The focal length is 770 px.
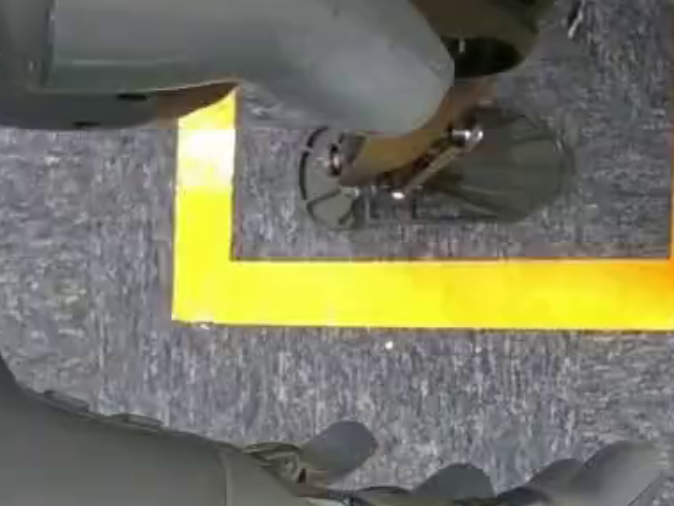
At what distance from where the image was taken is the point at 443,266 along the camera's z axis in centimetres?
72.5

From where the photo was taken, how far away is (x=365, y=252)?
0.755m

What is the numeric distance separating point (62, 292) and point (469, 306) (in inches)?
17.62

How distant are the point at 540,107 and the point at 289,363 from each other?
1.143ft

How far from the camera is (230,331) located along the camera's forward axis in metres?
0.800

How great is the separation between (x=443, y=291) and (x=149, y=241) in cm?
32.0

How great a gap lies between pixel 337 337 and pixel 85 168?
0.338m

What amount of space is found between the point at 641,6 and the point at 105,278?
0.605 metres

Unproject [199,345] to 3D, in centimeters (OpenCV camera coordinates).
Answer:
(-13.8, 9.6, 81.2)

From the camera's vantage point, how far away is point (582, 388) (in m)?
0.666

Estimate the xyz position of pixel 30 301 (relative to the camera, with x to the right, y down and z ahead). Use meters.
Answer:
(-0.328, 0.055, 0.891)

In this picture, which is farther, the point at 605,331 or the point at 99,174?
the point at 99,174

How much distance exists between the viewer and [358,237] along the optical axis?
2.489 feet

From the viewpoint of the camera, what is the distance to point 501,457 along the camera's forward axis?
27.05 inches

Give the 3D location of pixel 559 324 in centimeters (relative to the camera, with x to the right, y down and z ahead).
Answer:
(20.5, 6.5, 68.0)

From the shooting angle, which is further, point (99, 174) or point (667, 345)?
point (99, 174)

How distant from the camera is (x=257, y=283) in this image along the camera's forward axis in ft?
2.604

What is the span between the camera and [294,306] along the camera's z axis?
77.7 cm

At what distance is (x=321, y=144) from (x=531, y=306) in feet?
0.858

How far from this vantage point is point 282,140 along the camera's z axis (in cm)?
79.6
